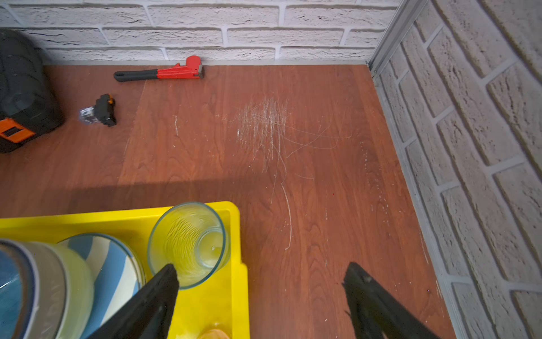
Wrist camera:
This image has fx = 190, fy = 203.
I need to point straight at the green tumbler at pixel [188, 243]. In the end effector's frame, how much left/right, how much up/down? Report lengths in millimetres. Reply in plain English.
Move 109 mm to the left and 148 mm down.
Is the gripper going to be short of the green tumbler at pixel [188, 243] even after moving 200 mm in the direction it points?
No.
